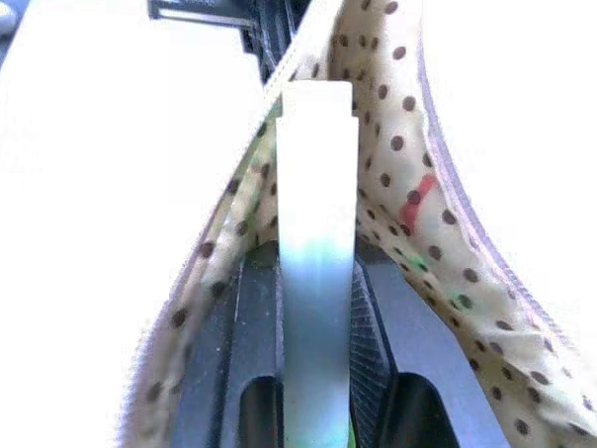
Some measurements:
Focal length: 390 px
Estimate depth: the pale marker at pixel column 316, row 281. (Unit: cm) 7.8 cm
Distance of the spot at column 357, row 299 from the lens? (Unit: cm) 7.7 cm
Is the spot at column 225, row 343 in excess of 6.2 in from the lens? No
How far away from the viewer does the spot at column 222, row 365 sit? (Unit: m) 0.060 m
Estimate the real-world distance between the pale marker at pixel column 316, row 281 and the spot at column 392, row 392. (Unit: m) 0.025 m
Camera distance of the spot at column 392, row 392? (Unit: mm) 60 mm
